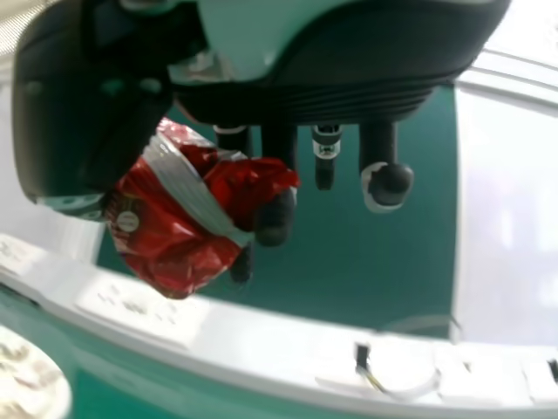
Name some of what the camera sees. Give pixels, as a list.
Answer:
- crinkled packet (179,218)

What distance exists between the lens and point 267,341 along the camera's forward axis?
40.8 centimetres

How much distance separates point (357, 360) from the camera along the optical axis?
37.9cm

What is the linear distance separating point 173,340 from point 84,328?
0.477 ft

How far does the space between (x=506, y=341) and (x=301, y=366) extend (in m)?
0.323

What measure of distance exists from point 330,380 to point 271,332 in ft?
0.357

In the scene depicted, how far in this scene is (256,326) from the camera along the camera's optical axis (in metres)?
0.431

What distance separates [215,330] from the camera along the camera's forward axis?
16.41 inches

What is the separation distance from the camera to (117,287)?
0.466 metres

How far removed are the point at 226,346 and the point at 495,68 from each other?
2.296ft

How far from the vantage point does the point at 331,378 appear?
13.86 inches

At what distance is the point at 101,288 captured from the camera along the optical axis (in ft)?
1.499

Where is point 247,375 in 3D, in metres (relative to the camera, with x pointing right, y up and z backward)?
(-0.059, -0.195, -0.356)

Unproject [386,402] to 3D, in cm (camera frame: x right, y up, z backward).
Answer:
(9.8, -21.1, -31.8)

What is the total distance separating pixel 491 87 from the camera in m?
0.559
